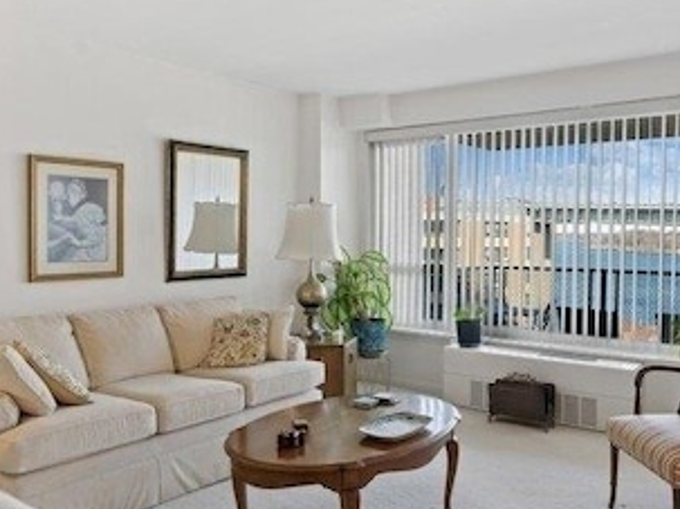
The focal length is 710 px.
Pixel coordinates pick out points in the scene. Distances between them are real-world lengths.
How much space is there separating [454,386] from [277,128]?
8.14 ft

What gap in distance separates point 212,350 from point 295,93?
2441mm

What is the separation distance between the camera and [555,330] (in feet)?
18.1

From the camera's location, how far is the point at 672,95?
15.6 ft

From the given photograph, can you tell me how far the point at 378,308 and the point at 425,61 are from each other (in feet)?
6.70

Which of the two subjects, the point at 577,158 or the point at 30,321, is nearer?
the point at 30,321

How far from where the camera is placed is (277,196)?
18.9ft

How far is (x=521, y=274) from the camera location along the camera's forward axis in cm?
566

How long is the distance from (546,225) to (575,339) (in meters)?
0.89

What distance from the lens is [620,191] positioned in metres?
5.20

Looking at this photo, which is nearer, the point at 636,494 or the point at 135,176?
the point at 636,494

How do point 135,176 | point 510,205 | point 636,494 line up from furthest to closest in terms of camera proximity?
1. point 510,205
2. point 135,176
3. point 636,494

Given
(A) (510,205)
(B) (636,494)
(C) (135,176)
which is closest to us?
(B) (636,494)

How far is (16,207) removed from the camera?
399cm

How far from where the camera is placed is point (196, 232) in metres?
4.95

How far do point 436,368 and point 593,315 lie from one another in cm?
138

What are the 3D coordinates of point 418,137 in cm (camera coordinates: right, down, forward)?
(67, -100, 614)

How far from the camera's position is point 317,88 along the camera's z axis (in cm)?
571

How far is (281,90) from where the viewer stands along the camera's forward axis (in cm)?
575

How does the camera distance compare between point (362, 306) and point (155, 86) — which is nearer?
point (155, 86)

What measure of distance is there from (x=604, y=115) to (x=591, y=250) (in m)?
0.98

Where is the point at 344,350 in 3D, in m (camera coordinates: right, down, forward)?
(0.03, 0.70, 5.20)

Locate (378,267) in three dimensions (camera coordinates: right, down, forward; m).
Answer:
(0.32, 0.11, 6.03)
